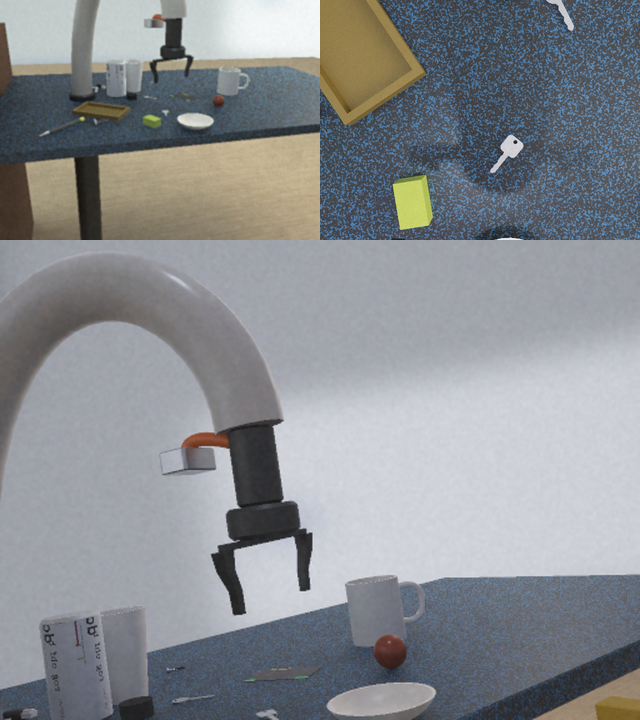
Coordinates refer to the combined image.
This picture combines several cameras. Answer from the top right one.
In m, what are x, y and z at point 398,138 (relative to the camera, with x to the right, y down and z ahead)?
(-0.081, 0.018, 0.253)

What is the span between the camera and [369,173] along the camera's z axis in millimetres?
254

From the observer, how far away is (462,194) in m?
0.25

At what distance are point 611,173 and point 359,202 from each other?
0.25 metres

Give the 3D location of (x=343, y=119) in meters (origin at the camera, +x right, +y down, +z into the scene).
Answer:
(-0.130, 0.000, 0.239)

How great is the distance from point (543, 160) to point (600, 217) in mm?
81

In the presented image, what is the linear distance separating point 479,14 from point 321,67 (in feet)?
0.54

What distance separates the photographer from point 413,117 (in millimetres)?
252

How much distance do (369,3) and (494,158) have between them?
0.19m

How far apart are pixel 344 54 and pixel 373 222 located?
0.17 meters

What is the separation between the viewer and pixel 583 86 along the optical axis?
25.0 cm

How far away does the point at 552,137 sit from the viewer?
251mm

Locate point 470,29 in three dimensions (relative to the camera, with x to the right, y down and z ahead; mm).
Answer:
(-9, -89, 250)

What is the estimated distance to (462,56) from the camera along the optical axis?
250 mm

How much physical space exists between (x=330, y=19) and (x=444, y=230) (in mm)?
238

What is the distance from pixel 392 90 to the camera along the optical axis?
0.781 ft

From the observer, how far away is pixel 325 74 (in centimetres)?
24.6

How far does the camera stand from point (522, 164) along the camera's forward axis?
25.2cm
